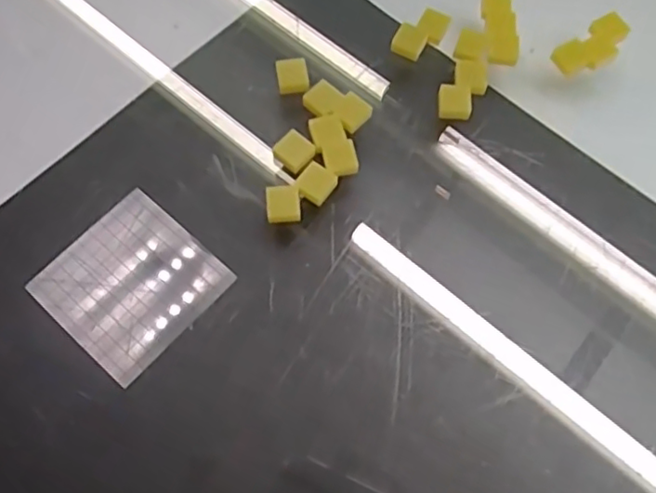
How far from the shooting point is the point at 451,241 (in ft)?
3.29

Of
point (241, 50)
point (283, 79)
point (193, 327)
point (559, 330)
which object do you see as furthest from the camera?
point (193, 327)

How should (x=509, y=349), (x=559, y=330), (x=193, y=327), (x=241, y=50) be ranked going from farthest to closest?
(x=193, y=327)
(x=241, y=50)
(x=559, y=330)
(x=509, y=349)

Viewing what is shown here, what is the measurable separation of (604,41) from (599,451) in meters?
0.65

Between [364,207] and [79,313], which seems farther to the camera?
[79,313]

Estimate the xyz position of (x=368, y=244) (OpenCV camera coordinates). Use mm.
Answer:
(56, -3, 886)

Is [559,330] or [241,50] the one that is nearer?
[559,330]

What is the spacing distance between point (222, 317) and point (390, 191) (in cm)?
170.2

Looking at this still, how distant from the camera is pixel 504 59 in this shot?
0.23 m

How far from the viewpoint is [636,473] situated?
2.391 feet

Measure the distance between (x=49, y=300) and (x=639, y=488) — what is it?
2.33m

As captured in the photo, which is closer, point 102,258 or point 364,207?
point 364,207

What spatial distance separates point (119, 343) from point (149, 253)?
0.39 metres

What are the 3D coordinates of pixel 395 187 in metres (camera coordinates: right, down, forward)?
(0.105, -0.092, 0.994)

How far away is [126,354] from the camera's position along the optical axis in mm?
2532

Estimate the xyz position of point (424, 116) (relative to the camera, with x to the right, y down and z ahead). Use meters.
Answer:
(0.147, -0.198, 0.975)

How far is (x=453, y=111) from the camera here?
216mm

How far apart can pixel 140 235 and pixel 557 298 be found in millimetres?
2046

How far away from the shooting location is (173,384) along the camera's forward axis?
101.03 inches

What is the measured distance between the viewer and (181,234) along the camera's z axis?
2.61 m

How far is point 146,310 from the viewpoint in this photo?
261.9 cm

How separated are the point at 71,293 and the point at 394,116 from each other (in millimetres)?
2018

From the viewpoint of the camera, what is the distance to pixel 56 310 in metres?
2.48
